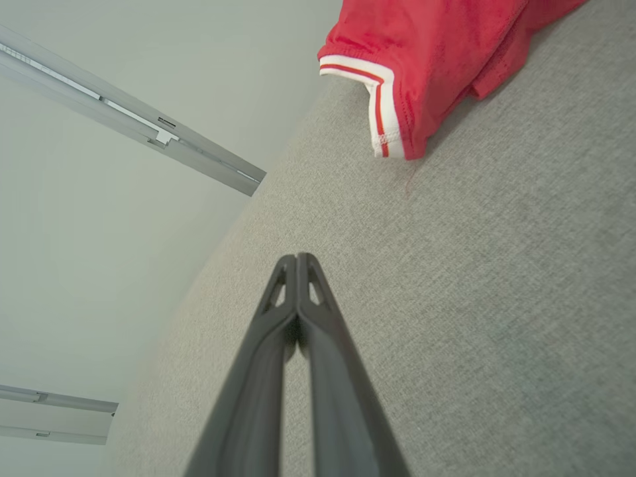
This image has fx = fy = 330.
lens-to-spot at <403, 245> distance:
19.5 centimetres
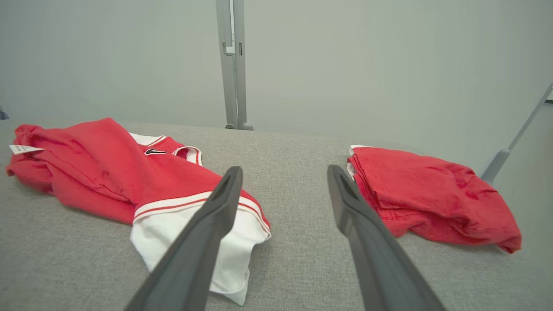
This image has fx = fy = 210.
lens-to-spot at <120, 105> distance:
67.5 centimetres
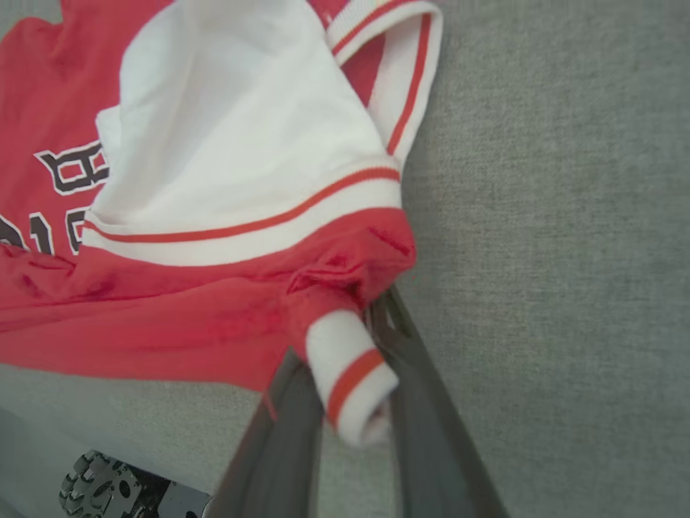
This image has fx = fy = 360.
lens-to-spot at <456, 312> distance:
11.9 centimetres
